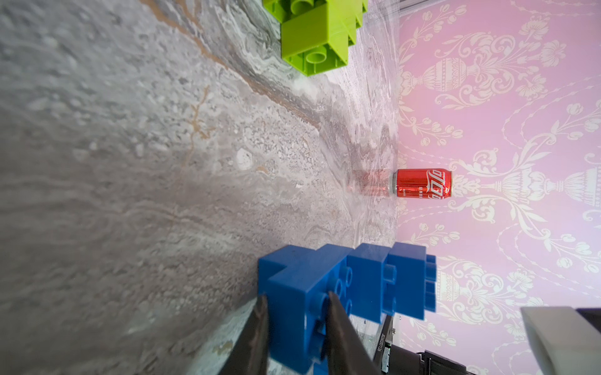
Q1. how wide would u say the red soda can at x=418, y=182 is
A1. Approximately 2.4 inches.

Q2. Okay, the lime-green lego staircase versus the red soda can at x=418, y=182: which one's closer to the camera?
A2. The lime-green lego staircase, I think.

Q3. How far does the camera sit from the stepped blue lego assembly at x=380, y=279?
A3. The depth is 4.4 inches.

